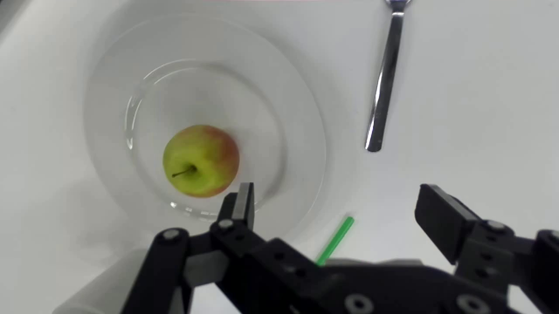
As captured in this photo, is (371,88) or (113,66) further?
(113,66)

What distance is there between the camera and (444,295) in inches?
2.85

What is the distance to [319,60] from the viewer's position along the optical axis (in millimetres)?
274

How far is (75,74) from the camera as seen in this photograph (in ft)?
1.060

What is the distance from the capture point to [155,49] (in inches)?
11.10

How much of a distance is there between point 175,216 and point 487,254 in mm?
318

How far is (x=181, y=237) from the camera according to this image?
0.108m

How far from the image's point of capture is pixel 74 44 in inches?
12.23

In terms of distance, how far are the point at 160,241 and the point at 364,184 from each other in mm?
244

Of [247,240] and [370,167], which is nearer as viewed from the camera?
[247,240]

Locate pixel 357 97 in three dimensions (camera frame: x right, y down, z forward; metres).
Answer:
(0.077, -0.056, 0.279)

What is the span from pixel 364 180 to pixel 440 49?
5.39 inches

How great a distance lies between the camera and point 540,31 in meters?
0.239

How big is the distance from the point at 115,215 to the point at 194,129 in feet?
0.617

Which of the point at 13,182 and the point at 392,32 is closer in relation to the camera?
the point at 392,32

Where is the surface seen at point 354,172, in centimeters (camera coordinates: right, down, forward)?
(8.2, 1.6, 30.7)

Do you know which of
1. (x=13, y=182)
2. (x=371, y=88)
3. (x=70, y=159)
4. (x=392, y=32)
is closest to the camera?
(x=392, y=32)

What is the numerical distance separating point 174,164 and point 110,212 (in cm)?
17.2

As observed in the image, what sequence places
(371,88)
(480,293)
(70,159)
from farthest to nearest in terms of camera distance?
1. (70,159)
2. (371,88)
3. (480,293)

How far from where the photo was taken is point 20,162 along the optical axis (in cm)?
38.0

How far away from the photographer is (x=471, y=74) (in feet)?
0.845

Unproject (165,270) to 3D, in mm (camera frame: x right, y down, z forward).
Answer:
(-33, 34, 89)

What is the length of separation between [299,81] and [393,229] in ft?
0.615
